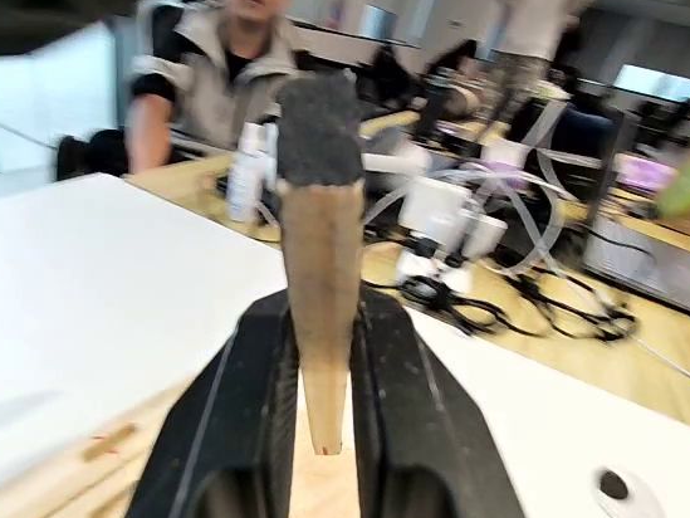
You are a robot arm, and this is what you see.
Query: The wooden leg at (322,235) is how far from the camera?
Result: About 6.2 cm
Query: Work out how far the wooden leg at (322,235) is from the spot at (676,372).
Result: About 59.3 cm
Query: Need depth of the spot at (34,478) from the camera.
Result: About 20.0 cm
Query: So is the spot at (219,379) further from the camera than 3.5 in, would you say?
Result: No
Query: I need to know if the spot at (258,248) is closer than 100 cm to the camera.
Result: Yes
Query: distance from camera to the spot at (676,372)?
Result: About 47.4 cm
